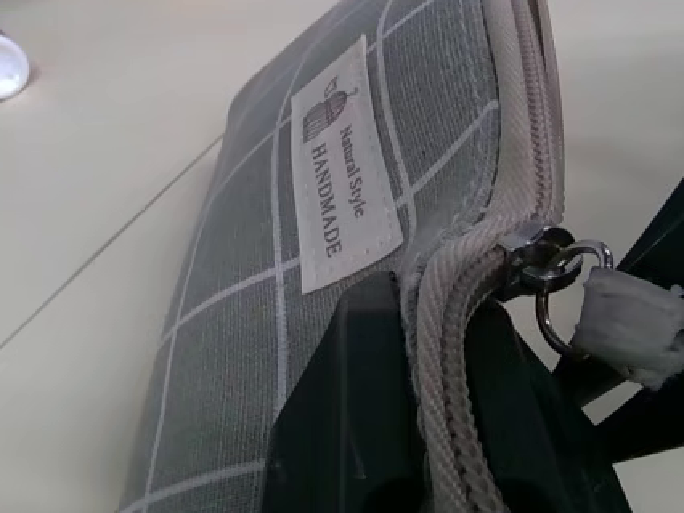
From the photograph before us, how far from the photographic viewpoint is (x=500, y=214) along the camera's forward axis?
8.2 centimetres

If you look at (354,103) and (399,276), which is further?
(354,103)

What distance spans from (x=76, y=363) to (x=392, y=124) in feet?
0.458

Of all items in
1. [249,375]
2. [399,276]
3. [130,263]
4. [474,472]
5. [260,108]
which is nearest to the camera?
[474,472]

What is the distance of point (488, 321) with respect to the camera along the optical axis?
74 millimetres

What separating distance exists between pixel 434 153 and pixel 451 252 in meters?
0.038

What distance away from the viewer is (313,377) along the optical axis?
0.071 m

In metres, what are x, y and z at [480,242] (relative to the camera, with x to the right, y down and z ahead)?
(0.017, -0.002, 0.078)

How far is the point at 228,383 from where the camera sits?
12.7 centimetres

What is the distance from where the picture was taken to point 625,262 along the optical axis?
0.073 m

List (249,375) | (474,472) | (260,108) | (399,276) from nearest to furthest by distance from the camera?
(474,472) → (399,276) → (249,375) → (260,108)

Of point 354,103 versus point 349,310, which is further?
point 354,103

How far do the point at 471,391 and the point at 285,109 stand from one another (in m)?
0.121

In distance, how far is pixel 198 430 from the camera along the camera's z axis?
5.05 inches

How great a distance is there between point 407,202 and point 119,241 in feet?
0.548

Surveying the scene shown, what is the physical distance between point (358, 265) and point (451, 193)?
0.96 inches

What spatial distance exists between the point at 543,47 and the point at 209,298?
0.090 m

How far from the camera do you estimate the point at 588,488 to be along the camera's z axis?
0.061 metres

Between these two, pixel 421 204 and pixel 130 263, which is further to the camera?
pixel 130 263

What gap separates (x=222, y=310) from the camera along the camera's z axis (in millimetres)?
142

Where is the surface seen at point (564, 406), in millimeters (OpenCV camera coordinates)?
(24, 16, 68)

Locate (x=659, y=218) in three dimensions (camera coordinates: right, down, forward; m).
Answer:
(0.036, -0.004, 0.071)

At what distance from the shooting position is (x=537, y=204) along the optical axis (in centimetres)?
8.4
